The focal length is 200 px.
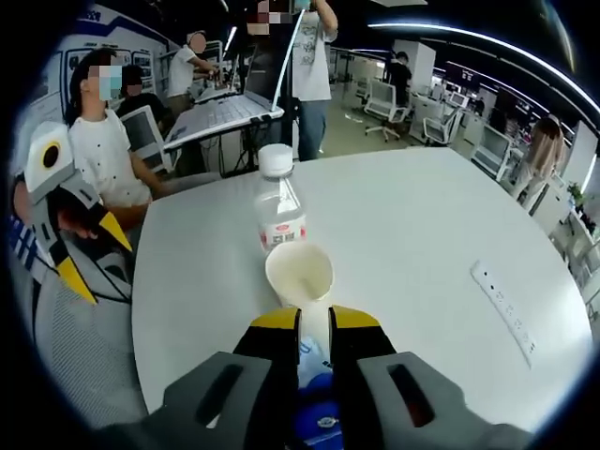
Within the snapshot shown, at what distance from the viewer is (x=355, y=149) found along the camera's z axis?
238.6 centimetres

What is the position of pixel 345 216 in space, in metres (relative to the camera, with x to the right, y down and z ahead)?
(0.066, -0.005, 0.363)

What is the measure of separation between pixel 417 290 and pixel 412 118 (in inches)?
128.60

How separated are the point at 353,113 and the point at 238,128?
416.2cm

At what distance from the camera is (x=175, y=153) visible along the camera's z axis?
4.068 ft

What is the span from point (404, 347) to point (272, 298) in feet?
0.613

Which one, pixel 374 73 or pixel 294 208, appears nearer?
pixel 294 208

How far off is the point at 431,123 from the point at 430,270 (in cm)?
261.1

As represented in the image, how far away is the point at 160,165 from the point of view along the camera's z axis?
1.125 metres

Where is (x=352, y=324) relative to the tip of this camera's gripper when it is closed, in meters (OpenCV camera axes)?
(0.008, -0.007, -0.048)

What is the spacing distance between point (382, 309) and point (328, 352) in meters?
0.097

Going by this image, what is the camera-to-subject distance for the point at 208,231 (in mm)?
321

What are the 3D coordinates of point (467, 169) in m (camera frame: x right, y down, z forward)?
(0.632, -0.199, 0.591)

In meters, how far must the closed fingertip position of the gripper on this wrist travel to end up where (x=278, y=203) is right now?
0.098

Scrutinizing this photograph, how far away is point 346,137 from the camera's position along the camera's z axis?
267.6 cm

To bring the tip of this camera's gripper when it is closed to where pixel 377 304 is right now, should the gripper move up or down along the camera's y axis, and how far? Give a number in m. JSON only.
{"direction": "down", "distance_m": 0.061}

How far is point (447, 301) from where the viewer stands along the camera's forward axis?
0.764 feet

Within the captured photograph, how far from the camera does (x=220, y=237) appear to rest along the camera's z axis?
0.313 m

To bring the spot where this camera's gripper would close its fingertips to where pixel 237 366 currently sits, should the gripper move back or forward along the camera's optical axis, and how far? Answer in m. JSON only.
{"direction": "back", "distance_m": 0.077}

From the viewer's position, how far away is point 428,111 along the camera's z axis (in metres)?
2.250

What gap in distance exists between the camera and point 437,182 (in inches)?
19.01

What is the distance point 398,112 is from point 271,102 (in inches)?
110.11

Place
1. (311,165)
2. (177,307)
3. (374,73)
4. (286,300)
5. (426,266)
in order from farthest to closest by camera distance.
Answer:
(374,73) > (311,165) > (426,266) > (177,307) > (286,300)

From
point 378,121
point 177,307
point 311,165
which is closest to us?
point 177,307

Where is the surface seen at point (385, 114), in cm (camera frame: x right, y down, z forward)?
(108.6, -148.6, 241.0)

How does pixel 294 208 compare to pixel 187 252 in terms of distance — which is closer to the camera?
pixel 294 208
